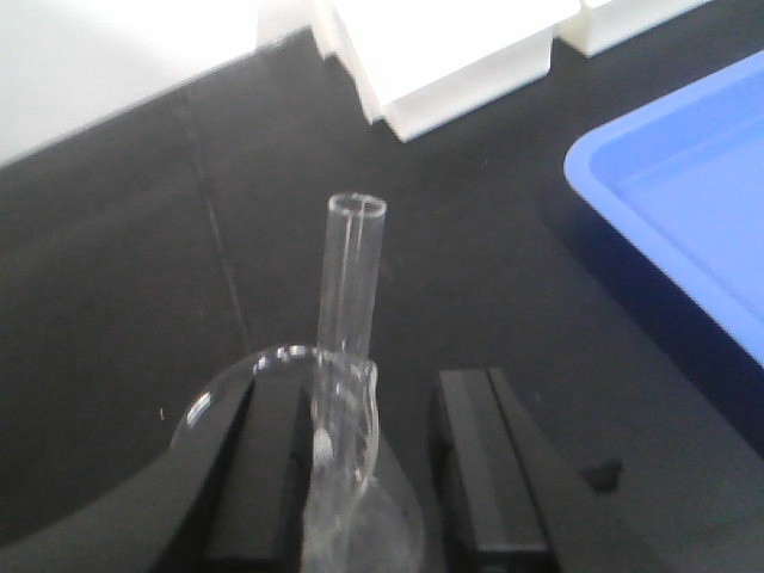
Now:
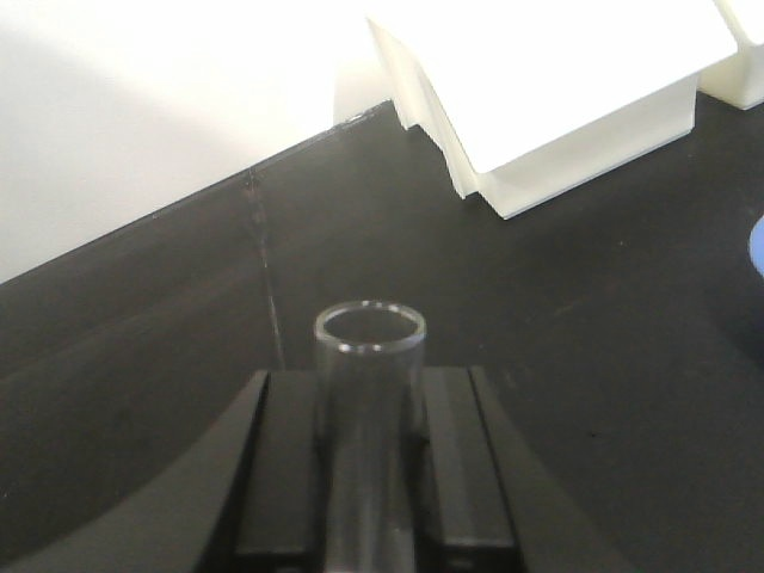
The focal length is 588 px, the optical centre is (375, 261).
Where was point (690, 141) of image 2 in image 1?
[546, 81]
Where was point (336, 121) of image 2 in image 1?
[258, 43]
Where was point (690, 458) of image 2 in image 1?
[513, 306]
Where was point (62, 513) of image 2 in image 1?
[45, 377]
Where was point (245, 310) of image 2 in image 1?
[187, 216]
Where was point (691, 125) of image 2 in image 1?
[548, 68]
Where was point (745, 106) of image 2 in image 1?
[588, 55]
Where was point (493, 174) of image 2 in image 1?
[395, 104]
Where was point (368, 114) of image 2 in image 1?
[288, 37]
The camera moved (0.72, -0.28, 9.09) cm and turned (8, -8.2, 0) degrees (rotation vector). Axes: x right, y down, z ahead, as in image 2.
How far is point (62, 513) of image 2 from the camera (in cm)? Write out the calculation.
Match in image 1: (45, 377)
Lens distortion: small
Corrected for the turn = (45, 377) rotated by (-8, 8.2, 0) degrees = (138, 454)
Disparity in x = 138 − 62 = 76 px
Pixels from centre = 138 − 375 = -237 px
Depth = (focal length × move right − pixels from centre × move ahead) / disparity = (588 × 0.72 − (-237) × 9.09) / 76 = (423.36 − (-2154.33)) / 76 = 2577.69 / 76 = 33.9 cm
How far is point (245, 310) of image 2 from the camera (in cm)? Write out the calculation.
Match in image 1: (187, 216)
Lens distortion: small
Corrected for the turn = (187, 216) rotated by (-8, 8.2, 0) degrees = (277, 299)
Disparity in x = 277 − 245 = 32 px
Pixels from centre = 277 − 375 = -98 px
Depth = (focal length × move right − pixels from centre × move ahead) / disparity = (588 × 0.72 − (-98) × 9.09) / 32 = (423.36 − (-890.82)) / 32 = 1314.18 / 32 = 41.1 cm
